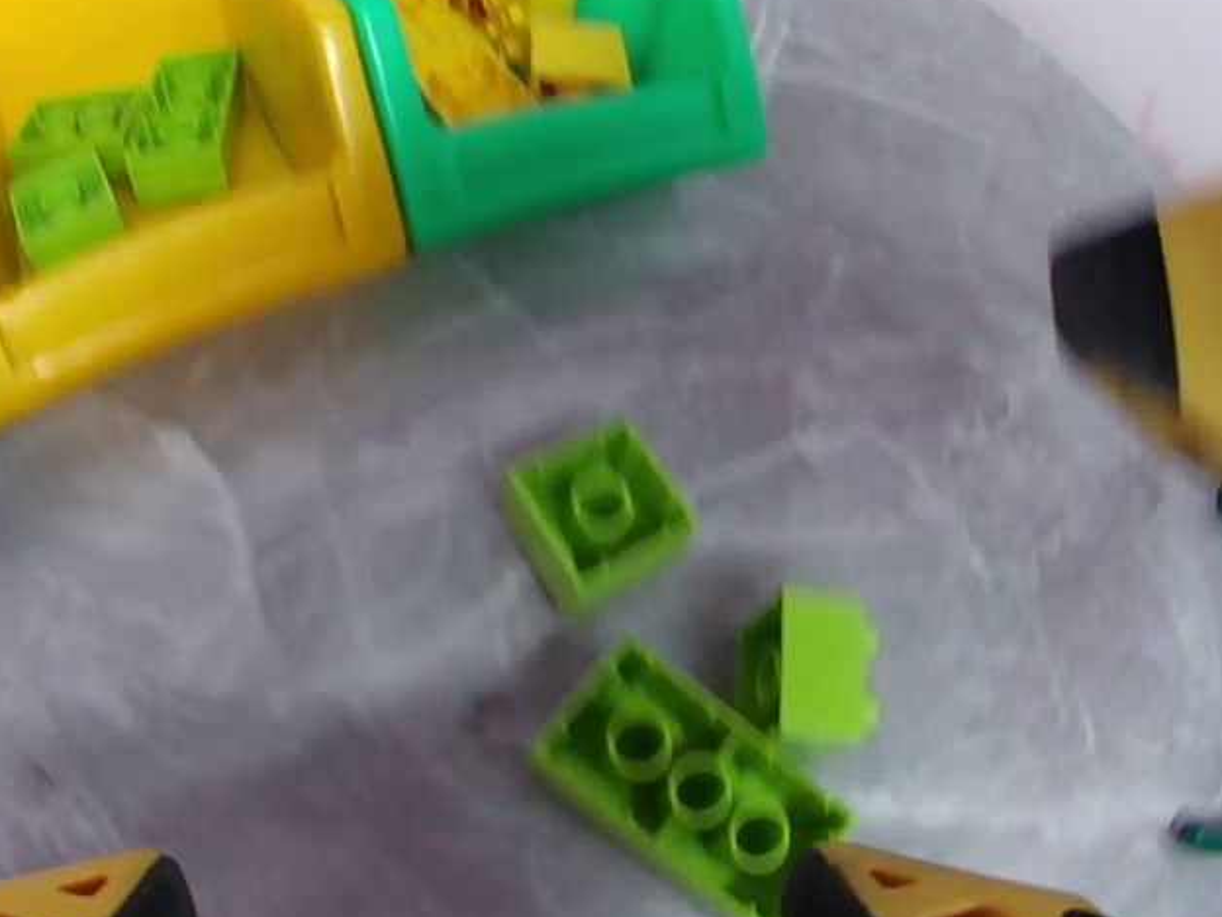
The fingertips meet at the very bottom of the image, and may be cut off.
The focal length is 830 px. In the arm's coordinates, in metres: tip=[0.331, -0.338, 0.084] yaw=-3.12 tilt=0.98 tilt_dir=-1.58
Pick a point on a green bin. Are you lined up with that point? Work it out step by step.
Green bin: at (692, 114)
Where the gripper would land, going straight down: (481, 898)
Offset right in the image ≈ 0.058 m
Offset up in the image ≈ 0.202 m
Image right, in the arm's axes = (cos(yaw), sin(yaw)) = (cos(-3.12), sin(-3.12)) = (-1.000, -0.022)
Image up, in the arm's axes = (-sin(yaw), cos(yaw)) = (0.022, -1.000)
Move = offset right × image right + offset up × image up = 0.058 × (-1.000, -0.022) + 0.202 × (0.022, -1.000) = (-0.054, -0.203) m
Target = tip + move = (0.331, -0.338) + (-0.054, -0.203) = (0.277, -0.541) m
Length of the move = √((-0.054)² + (-0.203)²) = 0.210 m
Lined up (within 0.02 m)? 0.210 ≥ 0.02, so no
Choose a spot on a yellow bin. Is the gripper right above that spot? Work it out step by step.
Yellow bin: at (83, 14)
Where the gripper would land, going straight down: (481, 898)
Offset right in the image ≈ -0.155 m
Offset up in the image ≈ 0.270 m
Image right, in the arm's axes = (cos(yaw), sin(yaw)) = (cos(-3.12), sin(-3.12)) = (-1.000, -0.022)
Image up, in the arm's axes = (-sin(yaw), cos(yaw)) = (0.022, -1.000)
Move = offset right × image right + offset up × image up = -0.155 × (-1.000, -0.022) + 0.270 × (0.022, -1.000) = (0.161, -0.267) m
Target = tip + move = (0.331, -0.338) + (0.161, -0.267) = (0.492, -0.605) m
Length of the move = √(0.161² + (-0.267)²) = 0.312 m
Lined up (within 0.02 m)? 0.312 ≥ 0.02, so no
